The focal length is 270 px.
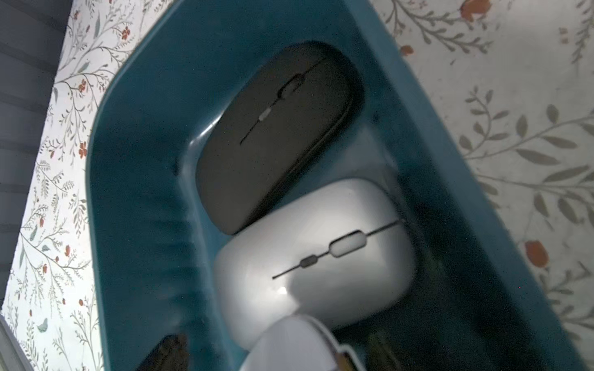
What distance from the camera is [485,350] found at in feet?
0.363

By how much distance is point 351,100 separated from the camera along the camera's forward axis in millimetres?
134

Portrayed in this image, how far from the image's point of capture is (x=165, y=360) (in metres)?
0.076

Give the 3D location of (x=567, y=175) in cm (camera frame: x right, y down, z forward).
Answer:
(9.9, -0.3, 11.2)

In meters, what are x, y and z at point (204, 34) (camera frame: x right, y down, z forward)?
(-0.048, -0.072, 0.139)

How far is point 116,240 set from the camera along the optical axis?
0.472ft

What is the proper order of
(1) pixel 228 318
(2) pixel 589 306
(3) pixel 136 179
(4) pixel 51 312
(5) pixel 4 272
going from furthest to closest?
1. (5) pixel 4 272
2. (4) pixel 51 312
3. (3) pixel 136 179
4. (1) pixel 228 318
5. (2) pixel 589 306

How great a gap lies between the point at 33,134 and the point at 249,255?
432 millimetres

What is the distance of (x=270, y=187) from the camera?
0.139 m

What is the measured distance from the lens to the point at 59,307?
10.58 inches

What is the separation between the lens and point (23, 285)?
315 millimetres

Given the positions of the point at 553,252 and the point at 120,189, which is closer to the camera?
the point at 553,252

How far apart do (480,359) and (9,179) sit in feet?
1.757

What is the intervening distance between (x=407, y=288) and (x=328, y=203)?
43 millimetres

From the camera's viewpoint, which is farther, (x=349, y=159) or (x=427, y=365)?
(x=349, y=159)

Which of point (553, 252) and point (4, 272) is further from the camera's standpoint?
point (4, 272)

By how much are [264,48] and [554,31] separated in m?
0.124

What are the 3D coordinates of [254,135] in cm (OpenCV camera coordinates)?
(-2.3, -2.5, 14.4)

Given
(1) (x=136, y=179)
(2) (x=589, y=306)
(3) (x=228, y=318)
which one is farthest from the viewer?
(1) (x=136, y=179)

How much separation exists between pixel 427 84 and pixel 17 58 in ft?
1.600

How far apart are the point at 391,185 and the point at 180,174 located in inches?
5.58

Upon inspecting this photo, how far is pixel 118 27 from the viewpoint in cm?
28.0

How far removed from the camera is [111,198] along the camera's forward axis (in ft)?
0.494
